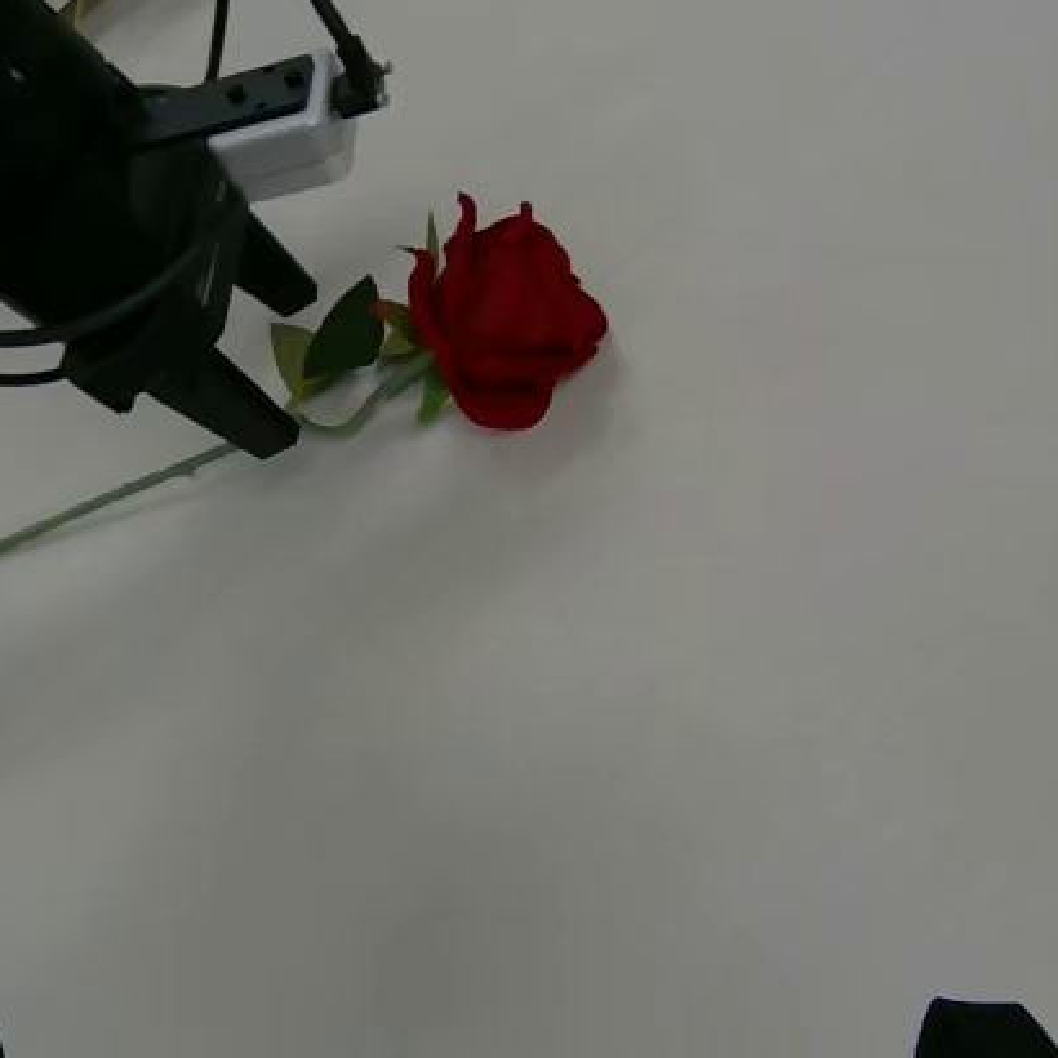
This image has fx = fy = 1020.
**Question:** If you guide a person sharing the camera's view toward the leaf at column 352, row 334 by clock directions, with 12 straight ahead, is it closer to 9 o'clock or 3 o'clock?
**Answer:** 9 o'clock

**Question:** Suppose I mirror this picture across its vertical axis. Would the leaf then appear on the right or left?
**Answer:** right

